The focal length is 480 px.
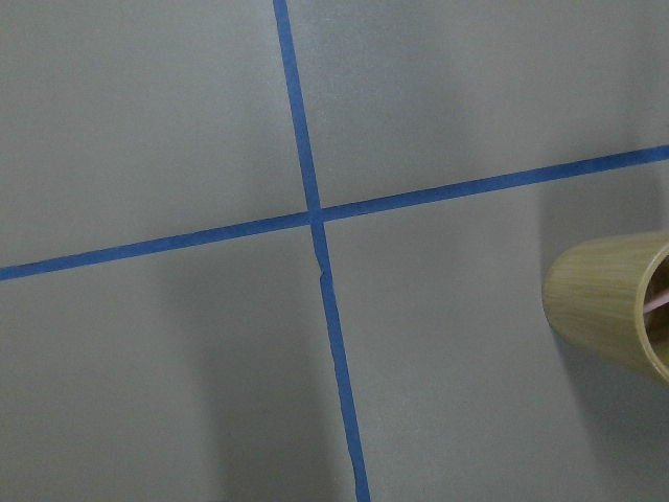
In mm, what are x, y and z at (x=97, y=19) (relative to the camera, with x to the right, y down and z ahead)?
(-185, -179, 375)

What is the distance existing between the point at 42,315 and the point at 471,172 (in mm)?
348

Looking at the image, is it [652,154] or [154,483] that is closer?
[652,154]

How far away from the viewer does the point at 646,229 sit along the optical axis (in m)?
0.347

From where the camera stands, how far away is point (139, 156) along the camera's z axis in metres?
0.373

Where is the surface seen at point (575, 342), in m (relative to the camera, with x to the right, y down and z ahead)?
(0.160, 0.062, 0.323)

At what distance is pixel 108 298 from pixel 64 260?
0.046 metres

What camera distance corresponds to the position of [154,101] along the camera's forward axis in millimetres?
372

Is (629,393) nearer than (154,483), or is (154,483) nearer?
(629,393)

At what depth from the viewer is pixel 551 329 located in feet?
1.151

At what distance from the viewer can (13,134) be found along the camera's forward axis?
380 millimetres

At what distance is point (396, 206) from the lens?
360 mm

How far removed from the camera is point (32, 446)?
1.242 feet

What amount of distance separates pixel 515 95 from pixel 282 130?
0.174 m

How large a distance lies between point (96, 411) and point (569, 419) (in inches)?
14.00

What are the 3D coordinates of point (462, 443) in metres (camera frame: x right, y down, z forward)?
(0.093, 0.143, 0.355)

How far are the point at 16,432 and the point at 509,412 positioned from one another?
381mm

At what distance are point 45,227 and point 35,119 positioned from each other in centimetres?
8.5

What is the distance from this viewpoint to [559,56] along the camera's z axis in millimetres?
351

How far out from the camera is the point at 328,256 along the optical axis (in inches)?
14.29
